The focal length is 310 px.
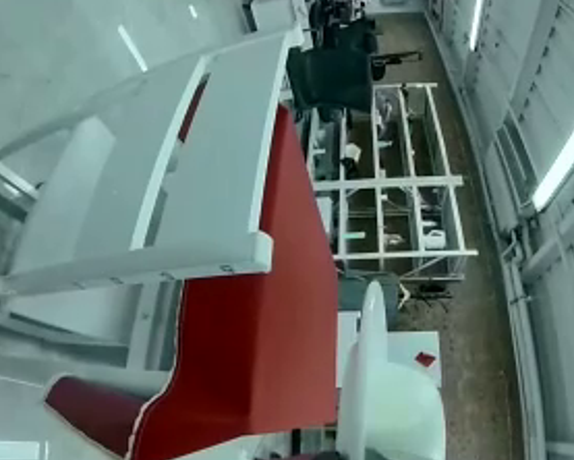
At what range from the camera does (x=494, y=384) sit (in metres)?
2.397

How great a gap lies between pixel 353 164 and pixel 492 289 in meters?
2.100

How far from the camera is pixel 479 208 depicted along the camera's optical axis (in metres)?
3.478

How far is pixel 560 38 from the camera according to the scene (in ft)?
7.268

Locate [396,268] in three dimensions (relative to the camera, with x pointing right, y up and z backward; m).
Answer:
(1.161, -0.387, -3.201)

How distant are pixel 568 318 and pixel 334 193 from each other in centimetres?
271.1

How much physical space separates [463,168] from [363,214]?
1.565 meters

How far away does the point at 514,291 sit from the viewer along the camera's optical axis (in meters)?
2.703

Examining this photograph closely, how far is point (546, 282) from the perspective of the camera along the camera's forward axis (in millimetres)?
2547

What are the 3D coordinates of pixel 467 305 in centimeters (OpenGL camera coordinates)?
(186.5, -73.9, -286.4)

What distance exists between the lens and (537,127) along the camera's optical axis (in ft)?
9.142

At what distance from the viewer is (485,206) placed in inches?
136.87

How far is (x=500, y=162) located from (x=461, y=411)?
2892 mm

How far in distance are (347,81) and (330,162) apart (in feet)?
6.016

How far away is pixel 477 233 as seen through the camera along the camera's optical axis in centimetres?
329.9

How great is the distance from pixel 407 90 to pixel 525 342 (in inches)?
144.94

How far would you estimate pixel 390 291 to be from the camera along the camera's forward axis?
2.639m

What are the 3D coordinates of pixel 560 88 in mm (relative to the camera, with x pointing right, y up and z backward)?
(2517, 1531, -2336)
